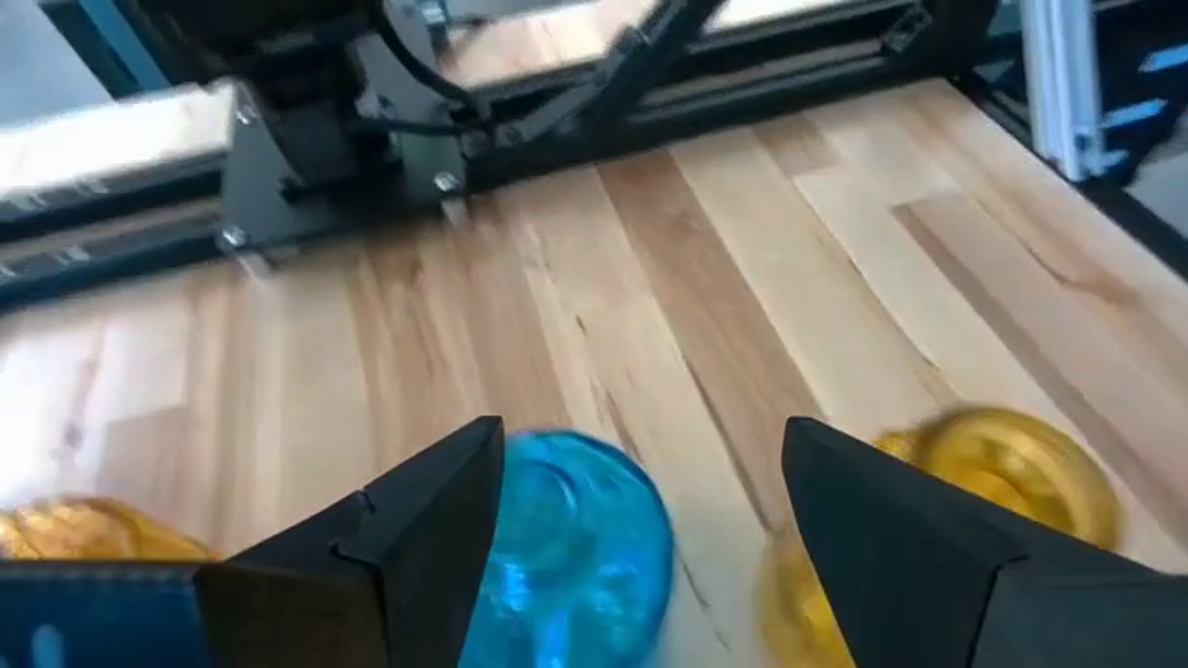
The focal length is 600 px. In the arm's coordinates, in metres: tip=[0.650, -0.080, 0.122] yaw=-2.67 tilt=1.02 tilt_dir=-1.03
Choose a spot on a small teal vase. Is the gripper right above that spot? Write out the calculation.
Small teal vase: pixel (578, 546)
Where the gripper would land: (659, 515)
Gap right in the image ≈ -0.017 m
Gap up in the image ≈ -0.009 m
Image right, in the arm's axes = (cos(yaw), sin(yaw)) = (cos(-2.67), sin(-2.67)) = (-0.891, -0.454)
Image up, in the arm's axes = (-sin(yaw), cos(yaw)) = (0.454, -0.891)
Move = gap right × image right + gap up × image up = -0.017 × (-0.891, -0.454) + (-0.009) × (0.454, -0.891) = (0.011, 0.016) m
New position = tip + move = (0.650, -0.080) + (0.011, 0.016) = (0.661, -0.064) m
Distance to move = √(0.011² + 0.016²) = 0.019 m
Lined up (within 0.02 m)? 0.019 < 0.02, so yes
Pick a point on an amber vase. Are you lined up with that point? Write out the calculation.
Amber vase: pixel (994, 472)
Where the gripper would land: (659, 515)
Gap right in the image ≈ 0.066 m
Gap up in the image ≈ -0.001 m
Image right, in the arm's axes = (cos(yaw), sin(yaw)) = (cos(-2.67), sin(-2.67)) = (-0.891, -0.454)
Image up, in the arm's axes = (-sin(yaw), cos(yaw)) = (0.454, -0.891)
Move = gap right × image right + gap up × image up = 0.066 × (-0.891, -0.454) + (-0.001) × (0.454, -0.891) = (-0.059, -0.029) m
New position = tip + move = (0.650, -0.080) + (-0.059, -0.029) = (0.591, -0.109) m
Distance to move = √((-0.059)² + (-0.029)²) = 0.066 m
Lined up (within 0.02 m)? 0.066 ≥ 0.02, so no
